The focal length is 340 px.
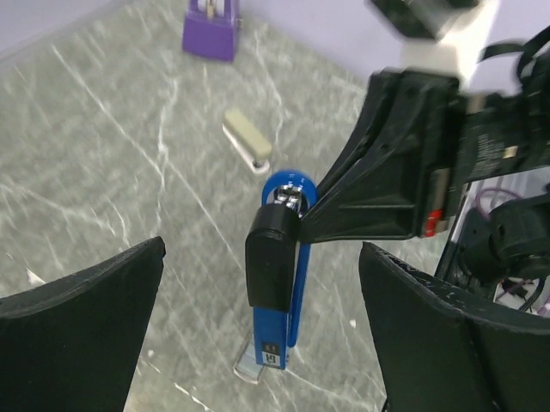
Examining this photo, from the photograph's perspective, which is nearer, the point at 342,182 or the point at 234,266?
the point at 342,182

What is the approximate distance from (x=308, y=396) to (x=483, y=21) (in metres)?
0.38

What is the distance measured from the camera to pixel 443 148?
199 mm

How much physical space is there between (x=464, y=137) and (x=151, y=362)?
0.37 metres

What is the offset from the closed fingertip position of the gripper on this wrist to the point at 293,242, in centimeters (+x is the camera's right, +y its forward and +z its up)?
(1.6, 2.7, 0.0)

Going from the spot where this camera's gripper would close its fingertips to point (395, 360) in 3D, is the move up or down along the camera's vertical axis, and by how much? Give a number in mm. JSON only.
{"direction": "down", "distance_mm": 30}

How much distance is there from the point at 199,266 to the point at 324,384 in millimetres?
205

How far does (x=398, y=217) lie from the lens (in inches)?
8.91

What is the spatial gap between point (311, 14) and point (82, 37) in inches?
16.55

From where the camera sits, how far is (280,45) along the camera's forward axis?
0.66 meters

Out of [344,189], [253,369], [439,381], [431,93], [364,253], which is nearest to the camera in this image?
[439,381]

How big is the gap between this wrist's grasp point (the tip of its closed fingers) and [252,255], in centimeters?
3.0

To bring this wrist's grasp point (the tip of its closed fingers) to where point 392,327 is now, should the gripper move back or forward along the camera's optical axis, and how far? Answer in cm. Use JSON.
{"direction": "back", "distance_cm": 4.2}

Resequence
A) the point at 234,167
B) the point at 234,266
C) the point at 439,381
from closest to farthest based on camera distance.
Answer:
the point at 439,381
the point at 234,266
the point at 234,167

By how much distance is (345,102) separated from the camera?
2.020ft

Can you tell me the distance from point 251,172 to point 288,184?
0.978 feet

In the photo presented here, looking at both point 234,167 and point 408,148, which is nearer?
point 408,148

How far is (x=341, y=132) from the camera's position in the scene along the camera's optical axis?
57.8cm

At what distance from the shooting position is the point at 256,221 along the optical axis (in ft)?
0.59

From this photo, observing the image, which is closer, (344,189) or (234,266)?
(344,189)

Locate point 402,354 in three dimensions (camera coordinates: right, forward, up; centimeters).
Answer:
(3.8, 9.8, -4.3)

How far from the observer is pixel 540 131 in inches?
8.37

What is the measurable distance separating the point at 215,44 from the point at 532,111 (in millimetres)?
506

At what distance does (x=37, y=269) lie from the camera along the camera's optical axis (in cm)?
38.9

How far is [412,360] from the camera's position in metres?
0.09

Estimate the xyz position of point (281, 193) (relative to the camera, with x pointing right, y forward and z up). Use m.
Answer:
(0.005, 0.210, 0.009)

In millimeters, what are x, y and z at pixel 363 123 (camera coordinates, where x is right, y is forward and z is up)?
(59, 221, 56)
